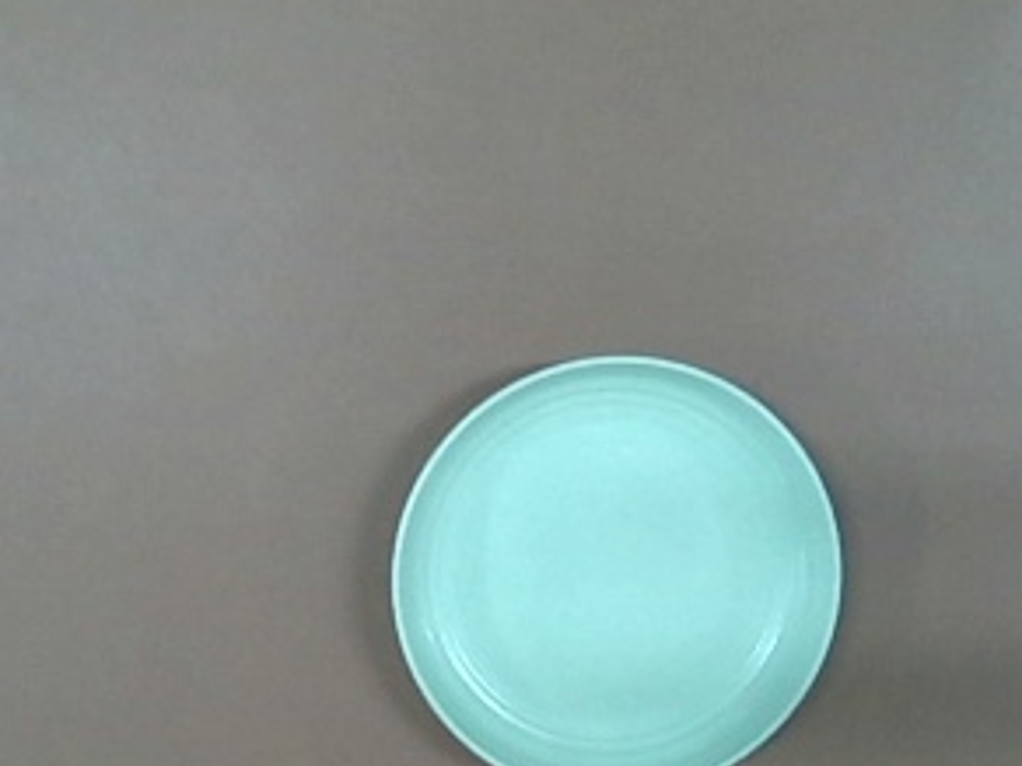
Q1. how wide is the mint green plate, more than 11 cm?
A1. Yes.

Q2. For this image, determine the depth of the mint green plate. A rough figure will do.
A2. 62 cm.

